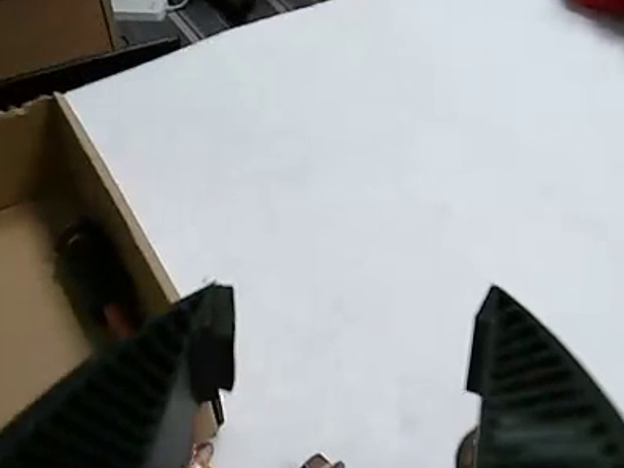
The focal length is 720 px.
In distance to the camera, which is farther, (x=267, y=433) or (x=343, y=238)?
(x=343, y=238)

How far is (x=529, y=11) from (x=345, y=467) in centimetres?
30.5

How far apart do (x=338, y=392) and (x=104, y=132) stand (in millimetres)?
192

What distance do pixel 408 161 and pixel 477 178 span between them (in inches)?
1.32

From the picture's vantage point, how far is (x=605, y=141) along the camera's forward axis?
359mm

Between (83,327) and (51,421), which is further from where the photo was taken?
(83,327)

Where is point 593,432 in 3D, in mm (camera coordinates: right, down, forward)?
(34, 24, 92)

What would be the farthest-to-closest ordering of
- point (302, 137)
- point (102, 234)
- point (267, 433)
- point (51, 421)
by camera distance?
point (302, 137) > point (102, 234) > point (267, 433) > point (51, 421)

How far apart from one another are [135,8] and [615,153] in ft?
5.210

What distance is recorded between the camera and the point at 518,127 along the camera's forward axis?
368 millimetres

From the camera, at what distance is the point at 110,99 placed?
38.9 centimetres

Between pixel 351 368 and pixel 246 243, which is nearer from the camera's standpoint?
pixel 351 368

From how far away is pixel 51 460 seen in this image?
8.8 centimetres

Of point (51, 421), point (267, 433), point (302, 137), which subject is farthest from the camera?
point (302, 137)

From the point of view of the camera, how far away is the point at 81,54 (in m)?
1.203

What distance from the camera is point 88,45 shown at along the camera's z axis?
119.7 cm

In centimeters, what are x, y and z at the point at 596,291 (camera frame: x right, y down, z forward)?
(11.5, 2.3, 30.2)

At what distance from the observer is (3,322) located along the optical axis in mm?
294

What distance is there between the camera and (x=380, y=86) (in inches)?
15.43

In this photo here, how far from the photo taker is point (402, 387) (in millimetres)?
276

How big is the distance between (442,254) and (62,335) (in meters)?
0.163

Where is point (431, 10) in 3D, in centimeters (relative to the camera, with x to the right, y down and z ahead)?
(7.3, -13.8, 43.9)

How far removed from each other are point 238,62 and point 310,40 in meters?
0.046
